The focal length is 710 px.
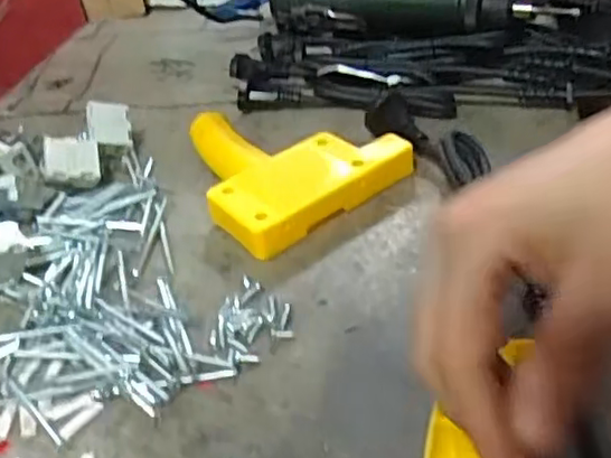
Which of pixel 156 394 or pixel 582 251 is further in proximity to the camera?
pixel 156 394

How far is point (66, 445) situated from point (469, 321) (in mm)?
211

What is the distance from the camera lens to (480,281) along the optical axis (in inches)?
8.47

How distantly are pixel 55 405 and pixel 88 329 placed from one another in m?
0.044

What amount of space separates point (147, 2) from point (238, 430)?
0.599 meters

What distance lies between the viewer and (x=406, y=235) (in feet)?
1.398

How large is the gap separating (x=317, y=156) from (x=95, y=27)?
16.43 inches

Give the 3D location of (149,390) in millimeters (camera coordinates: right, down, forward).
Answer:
(-75, 77, 350)

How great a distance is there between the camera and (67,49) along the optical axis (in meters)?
0.739

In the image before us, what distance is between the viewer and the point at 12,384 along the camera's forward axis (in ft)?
1.187

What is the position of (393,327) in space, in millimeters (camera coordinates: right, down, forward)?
(45, 50, 369)

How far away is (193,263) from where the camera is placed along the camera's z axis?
43.2 cm

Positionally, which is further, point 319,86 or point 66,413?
point 319,86

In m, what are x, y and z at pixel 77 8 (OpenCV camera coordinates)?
(-0.258, -0.250, 0.796)

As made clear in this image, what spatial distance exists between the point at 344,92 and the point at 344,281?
0.663 feet

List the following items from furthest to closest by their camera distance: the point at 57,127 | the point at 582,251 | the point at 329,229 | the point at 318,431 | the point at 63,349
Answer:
the point at 57,127
the point at 329,229
the point at 63,349
the point at 318,431
the point at 582,251

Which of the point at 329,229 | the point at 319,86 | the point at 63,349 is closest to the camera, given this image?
the point at 63,349

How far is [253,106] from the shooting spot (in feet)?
1.847

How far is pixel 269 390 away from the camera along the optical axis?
0.346 meters

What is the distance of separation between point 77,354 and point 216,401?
80mm

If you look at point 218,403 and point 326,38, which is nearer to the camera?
point 218,403

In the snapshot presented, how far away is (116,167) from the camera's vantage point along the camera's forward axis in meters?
0.527

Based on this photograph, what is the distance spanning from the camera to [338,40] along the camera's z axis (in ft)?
1.929
